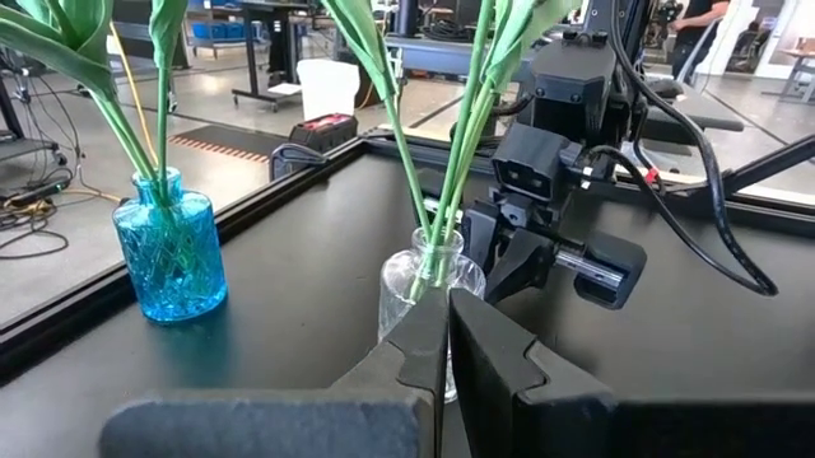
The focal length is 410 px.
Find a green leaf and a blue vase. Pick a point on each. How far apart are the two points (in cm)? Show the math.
Green leaf: pixel (159, 23), depth: about 21.8 cm
Blue vase: pixel (166, 224), depth: about 28.5 cm
Difference across the image: about 11.2 cm
Depth difference = 28.5 - 21.8 = 6.7 cm
Distance = sqrt(difference across the image^2 + depth difference^2) = sqrt(11.2^2 + 6.7^2) = 13.1 cm
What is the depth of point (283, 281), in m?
0.365
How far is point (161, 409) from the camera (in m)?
0.034
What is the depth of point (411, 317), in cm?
8.5
